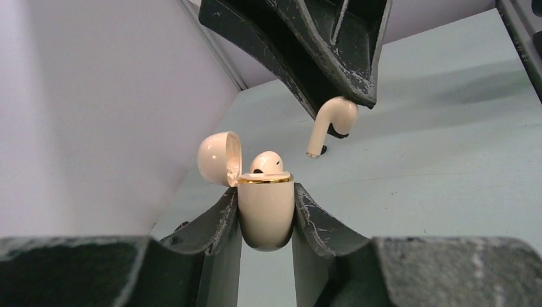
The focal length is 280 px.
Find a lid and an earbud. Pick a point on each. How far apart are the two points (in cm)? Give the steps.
Lid: pixel (219, 153), depth ≈ 10.4 cm
Earbud: pixel (266, 164), depth ≈ 12.3 cm
Difference across the image ≈ 1.8 cm
Depth difference = 12.3 - 10.4 = 1.9 cm
Straight-line distance = √(difference across the image² + depth difference²) = √(1.8² + 1.9²) = 2.6 cm
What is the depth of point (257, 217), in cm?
10.3
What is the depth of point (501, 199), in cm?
31.4
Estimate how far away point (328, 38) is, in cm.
13.0
